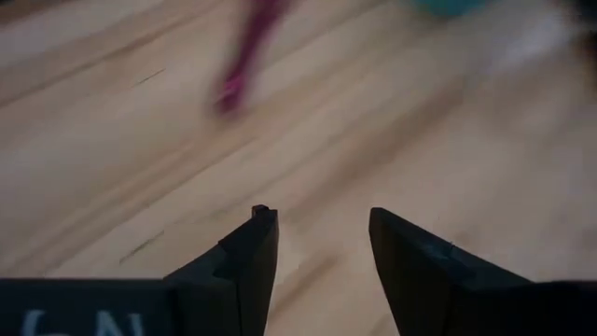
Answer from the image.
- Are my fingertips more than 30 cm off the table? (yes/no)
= No
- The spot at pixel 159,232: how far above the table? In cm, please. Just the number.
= 0.0
